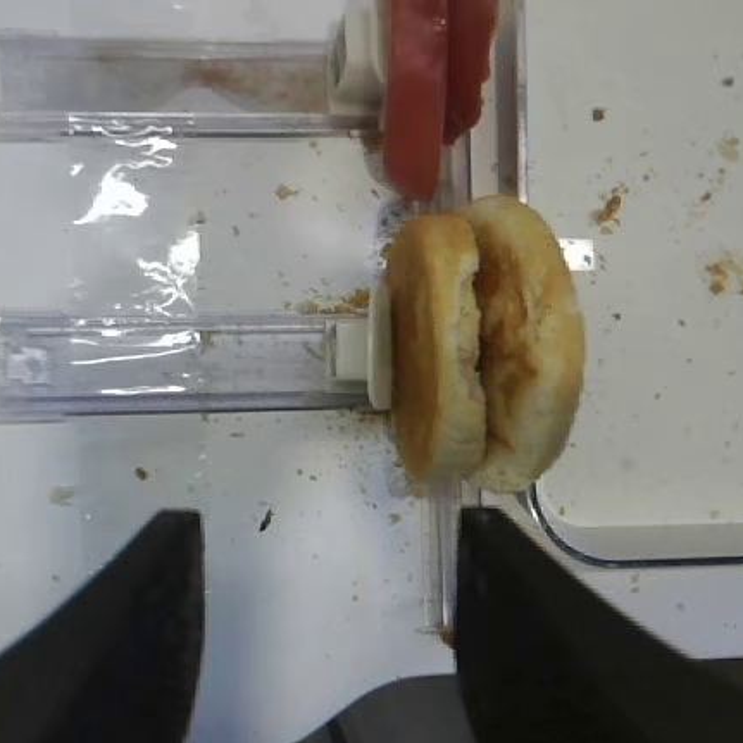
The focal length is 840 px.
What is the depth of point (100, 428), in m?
0.303
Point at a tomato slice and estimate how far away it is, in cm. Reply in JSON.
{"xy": [409, 150], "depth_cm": 26.4}
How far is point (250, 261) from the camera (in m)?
0.311
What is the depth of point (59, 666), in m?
0.077
